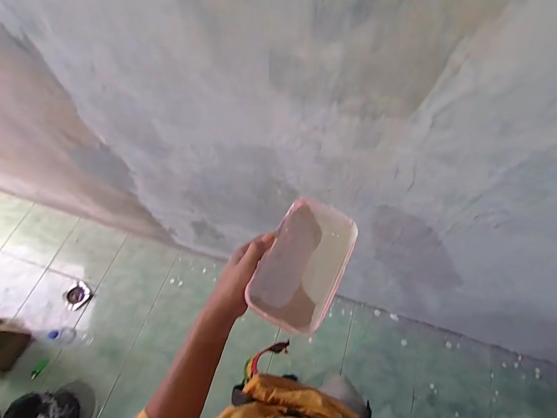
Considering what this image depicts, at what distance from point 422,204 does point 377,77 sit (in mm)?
325

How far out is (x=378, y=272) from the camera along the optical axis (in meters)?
1.06

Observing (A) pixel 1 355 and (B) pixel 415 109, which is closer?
(B) pixel 415 109

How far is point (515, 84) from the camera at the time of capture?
1.263ft

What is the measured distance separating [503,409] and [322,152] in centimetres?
137.2

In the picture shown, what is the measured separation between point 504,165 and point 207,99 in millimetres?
518

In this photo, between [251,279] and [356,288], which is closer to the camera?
[251,279]

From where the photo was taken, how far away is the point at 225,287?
425mm

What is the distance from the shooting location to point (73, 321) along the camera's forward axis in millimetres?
1453

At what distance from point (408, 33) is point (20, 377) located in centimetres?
179.1

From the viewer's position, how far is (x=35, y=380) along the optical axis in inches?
52.26

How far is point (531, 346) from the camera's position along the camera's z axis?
1.27 metres

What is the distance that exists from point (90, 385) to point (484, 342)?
1.62m

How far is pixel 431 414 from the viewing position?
126.8cm

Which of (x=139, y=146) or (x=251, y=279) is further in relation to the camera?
(x=139, y=146)

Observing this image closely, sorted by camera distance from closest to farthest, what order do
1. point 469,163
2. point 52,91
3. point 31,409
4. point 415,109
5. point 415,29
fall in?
point 415,29 < point 415,109 < point 469,163 < point 52,91 < point 31,409

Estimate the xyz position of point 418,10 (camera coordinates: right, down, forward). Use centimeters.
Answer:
(15.5, -22.0, 34.8)

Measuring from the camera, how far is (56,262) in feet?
5.25

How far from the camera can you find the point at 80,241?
1629 mm

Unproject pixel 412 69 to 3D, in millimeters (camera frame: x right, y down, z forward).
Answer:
(175, -182, 411)

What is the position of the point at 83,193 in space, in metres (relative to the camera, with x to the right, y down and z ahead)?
(-0.877, -0.068, 1.410)

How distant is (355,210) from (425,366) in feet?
3.25

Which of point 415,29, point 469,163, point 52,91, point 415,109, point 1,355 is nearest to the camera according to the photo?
point 415,29
